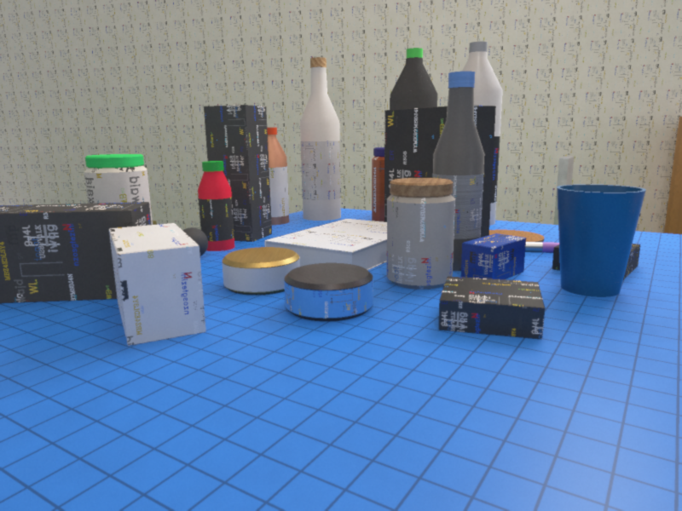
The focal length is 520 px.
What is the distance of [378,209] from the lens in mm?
907

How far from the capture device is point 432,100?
92.6 centimetres

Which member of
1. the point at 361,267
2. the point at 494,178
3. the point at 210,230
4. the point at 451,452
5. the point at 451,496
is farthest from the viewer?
the point at 494,178

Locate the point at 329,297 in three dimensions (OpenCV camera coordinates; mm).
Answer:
(-10, 37, 454)

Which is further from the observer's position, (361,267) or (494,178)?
(494,178)

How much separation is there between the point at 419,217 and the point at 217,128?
400mm

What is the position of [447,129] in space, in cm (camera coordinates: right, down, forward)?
(12.5, -14.8, 60.2)

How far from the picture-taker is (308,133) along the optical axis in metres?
0.965

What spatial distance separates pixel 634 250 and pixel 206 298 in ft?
1.604

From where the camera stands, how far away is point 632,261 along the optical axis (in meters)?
0.602

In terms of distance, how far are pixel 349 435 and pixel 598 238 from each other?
0.345 meters

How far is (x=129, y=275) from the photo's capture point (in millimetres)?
405

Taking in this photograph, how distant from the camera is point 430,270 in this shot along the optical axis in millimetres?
543

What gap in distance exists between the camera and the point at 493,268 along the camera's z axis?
561 millimetres

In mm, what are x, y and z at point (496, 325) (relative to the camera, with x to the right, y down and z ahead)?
(128, 58, 424)

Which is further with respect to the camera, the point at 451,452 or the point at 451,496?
the point at 451,452

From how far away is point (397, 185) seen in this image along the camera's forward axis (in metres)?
0.539

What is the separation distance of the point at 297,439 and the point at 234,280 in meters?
0.281

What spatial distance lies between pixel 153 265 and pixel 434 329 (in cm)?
23.9

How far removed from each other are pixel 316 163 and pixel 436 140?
11.90 inches

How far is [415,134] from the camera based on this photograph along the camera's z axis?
0.764 meters

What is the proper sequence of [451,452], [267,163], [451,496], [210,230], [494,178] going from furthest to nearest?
[494,178], [267,163], [210,230], [451,452], [451,496]
